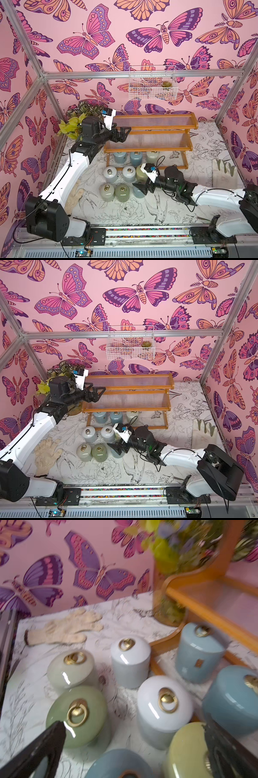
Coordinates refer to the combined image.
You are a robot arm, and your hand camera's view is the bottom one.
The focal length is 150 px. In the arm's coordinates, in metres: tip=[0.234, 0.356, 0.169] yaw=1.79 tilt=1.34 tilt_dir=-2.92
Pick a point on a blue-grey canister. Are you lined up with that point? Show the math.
Blue-grey canister: pixel (116, 763)
Going straight down, the gripper lands at: (134, 763)
Error right in the image ≈ -0.016 m
Error up in the image ≈ 0.000 m
Image right, in the arm's axes = (cos(yaw), sin(yaw)) = (cos(1.79), sin(1.79)) = (-0.217, 0.976)
Image up, in the arm's axes = (-sin(yaw), cos(yaw)) = (-0.976, -0.217)
Move = error right × image right + error up × image up = -0.016 × (-0.217, 0.976) + 0.000 × (-0.976, -0.217) = (0.003, -0.016) m
Target = tip + move = (0.234, 0.356) + (0.003, -0.016) = (0.237, 0.340) m
Distance to move = √(0.003² + (-0.016)²) = 0.016 m
Lined up (within 0.02 m)? 0.016 < 0.02, so yes
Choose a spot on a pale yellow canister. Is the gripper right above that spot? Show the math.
Pale yellow canister: pixel (183, 750)
Going straight down, the gripper lands at: (134, 763)
Error right in the image ≈ 0.049 m
Error up in the image ≈ 0.010 m
Image right, in the arm's axes = (cos(yaw), sin(yaw)) = (cos(1.79), sin(1.79)) = (-0.217, 0.976)
Image up, in the arm's axes = (-sin(yaw), cos(yaw)) = (-0.976, -0.217)
Move = error right × image right + error up × image up = 0.049 × (-0.217, 0.976) + 0.010 × (-0.976, -0.217) = (-0.020, 0.046) m
Target = tip + move = (0.234, 0.356) + (-0.020, 0.046) = (0.214, 0.402) m
Distance to move = √((-0.020)² + 0.046²) = 0.050 m
Lined up (within 0.02 m)? 0.050 ≥ 0.02, so no
